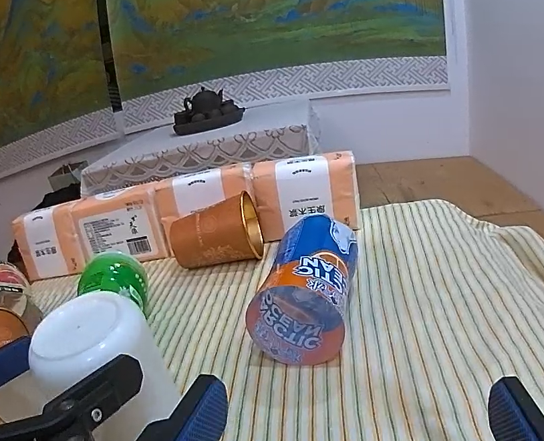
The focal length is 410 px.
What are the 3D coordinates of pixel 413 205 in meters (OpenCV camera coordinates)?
(0.171, -0.020, 0.482)

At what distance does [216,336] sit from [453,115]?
170.8 centimetres

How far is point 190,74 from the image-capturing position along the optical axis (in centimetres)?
172.6

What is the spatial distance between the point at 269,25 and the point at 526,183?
3.937ft

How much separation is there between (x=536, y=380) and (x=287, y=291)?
0.167 metres

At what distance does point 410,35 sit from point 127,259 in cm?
163.6

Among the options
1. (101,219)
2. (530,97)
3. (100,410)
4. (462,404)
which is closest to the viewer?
(100,410)

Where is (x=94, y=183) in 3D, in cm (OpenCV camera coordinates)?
(-55.5, -12.4, 119.7)

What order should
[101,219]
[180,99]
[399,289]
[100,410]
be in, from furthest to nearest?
[180,99], [101,219], [399,289], [100,410]

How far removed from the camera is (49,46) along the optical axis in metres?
1.670

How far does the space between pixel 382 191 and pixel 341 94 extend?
20.38 inches

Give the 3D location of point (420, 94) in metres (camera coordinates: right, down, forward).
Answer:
(0.627, -0.571, 1.673)

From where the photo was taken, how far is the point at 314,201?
0.440 meters

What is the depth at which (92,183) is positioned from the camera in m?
1.198

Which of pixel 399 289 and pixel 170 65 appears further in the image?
pixel 170 65

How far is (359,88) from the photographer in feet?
5.557

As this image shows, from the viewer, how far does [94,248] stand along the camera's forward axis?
18.82 inches

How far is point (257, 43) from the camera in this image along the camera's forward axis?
5.435ft

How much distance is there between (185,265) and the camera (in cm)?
42.7

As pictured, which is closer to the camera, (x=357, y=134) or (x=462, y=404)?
(x=462, y=404)

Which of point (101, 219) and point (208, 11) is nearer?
point (101, 219)

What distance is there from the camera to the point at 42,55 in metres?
1.689

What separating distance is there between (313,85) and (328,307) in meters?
1.598
